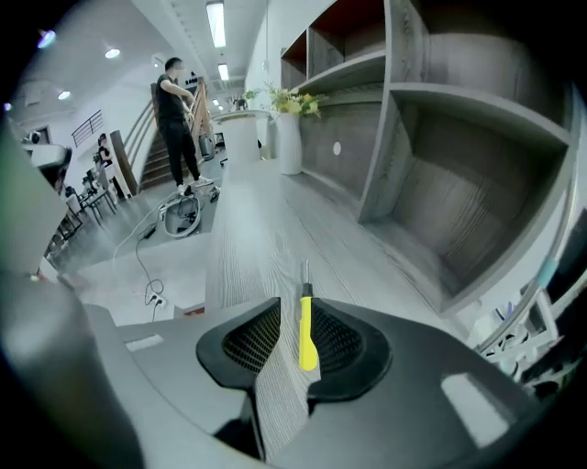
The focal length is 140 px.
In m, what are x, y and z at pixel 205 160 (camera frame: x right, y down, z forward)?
(-2.185, -1.774, 2.913)

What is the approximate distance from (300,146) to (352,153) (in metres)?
0.20

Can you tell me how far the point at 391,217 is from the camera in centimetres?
31.6

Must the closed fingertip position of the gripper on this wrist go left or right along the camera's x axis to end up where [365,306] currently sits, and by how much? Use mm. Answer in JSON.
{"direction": "right", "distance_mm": 104}

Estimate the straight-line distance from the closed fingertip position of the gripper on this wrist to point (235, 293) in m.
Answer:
0.10

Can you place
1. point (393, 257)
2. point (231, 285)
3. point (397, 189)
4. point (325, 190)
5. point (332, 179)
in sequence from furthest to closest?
point (332, 179) → point (325, 190) → point (397, 189) → point (393, 257) → point (231, 285)

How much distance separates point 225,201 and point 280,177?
24.2cm

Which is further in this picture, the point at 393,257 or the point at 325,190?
the point at 325,190

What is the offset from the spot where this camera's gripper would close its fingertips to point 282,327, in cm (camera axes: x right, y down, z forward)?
(-0.5, 6.1, 3.7)

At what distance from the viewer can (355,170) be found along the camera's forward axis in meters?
0.41

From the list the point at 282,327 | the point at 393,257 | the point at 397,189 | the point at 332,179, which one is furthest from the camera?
the point at 332,179

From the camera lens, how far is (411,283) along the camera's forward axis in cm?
17.8

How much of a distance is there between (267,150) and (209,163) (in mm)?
2294

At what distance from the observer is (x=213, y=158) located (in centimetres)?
302.7

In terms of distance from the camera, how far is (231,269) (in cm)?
20.2

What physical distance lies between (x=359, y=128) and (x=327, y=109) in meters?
0.21

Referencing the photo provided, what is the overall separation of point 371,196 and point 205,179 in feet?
7.55

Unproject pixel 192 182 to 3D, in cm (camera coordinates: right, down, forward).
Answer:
(-158.7, -76.6, 182.9)

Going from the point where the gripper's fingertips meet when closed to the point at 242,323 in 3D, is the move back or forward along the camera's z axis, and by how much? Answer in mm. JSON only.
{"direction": "back", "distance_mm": 41}

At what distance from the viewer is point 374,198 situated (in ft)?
0.87

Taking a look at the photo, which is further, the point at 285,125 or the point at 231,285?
the point at 285,125

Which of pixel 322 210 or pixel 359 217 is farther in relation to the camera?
pixel 322 210

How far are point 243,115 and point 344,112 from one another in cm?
81.0

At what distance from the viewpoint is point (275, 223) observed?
0.29 m

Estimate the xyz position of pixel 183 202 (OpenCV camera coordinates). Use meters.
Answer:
(-0.966, -0.252, 1.027)

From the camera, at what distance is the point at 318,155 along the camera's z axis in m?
0.59

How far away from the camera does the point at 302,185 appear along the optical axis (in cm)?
45.5
